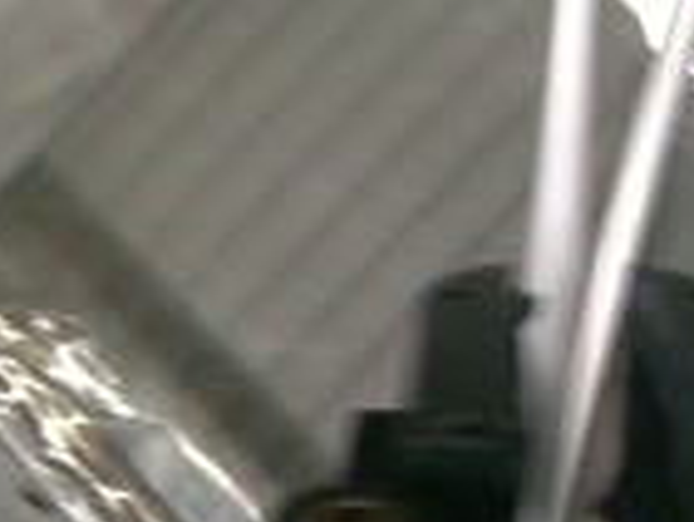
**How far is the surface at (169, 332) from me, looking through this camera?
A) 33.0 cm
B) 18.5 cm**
B

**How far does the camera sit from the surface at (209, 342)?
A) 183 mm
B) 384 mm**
A

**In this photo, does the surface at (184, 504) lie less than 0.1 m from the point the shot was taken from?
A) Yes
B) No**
B

